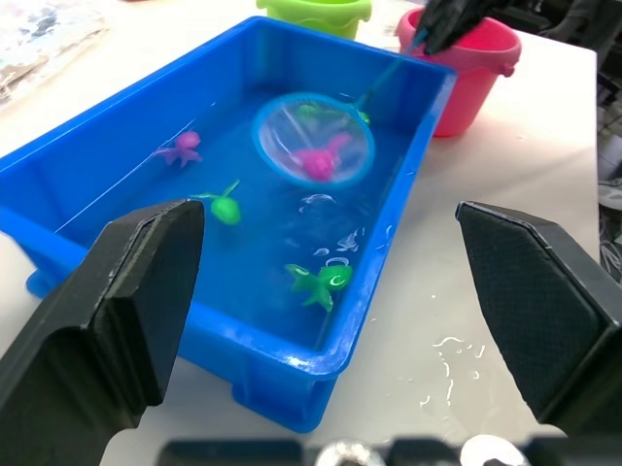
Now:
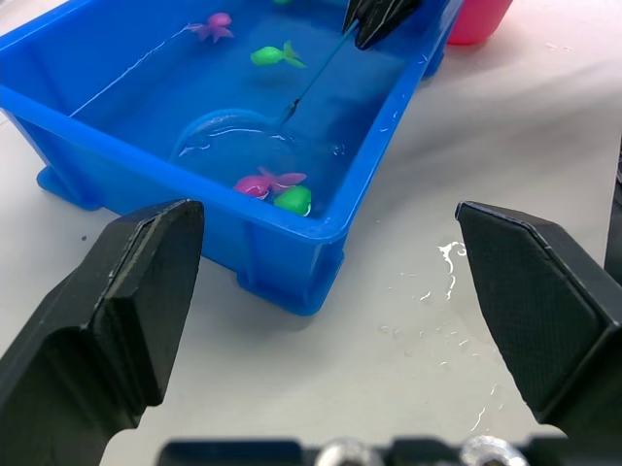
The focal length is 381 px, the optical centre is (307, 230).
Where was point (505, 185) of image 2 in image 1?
hidden
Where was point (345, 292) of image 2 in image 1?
[343, 400]
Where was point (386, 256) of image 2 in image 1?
[383, 358]
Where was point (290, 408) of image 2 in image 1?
out of view
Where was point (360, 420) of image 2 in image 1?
out of view
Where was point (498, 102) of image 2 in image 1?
[480, 192]
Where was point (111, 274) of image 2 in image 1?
on the gripper
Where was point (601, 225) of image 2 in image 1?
hidden
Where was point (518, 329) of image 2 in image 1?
on the gripper
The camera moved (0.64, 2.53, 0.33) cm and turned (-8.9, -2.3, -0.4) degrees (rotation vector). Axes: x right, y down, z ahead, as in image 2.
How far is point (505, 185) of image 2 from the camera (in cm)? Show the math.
Match in image 1: hidden, so can't triangulate
Estimated depth ≈ 26.2 cm
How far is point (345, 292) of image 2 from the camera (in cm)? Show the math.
Match in image 1: (343, 400)
Lens distortion: small
Without the rotation = (343, 400) rotated by (8.9, 2.3, 0.4) degrees = (355, 334)
Disparity in y = 334 - 292 = 42 px
Pixels from centre = 334 - 230 = 104 px
Depth = (focal length × move down - pixels from centre × move ahead) / disparity = (381 × 2.53 - 104 × 0.33) / 42 = (963.93 - 34.32) / 42 = 929.61 / 42 = 22.1 cm
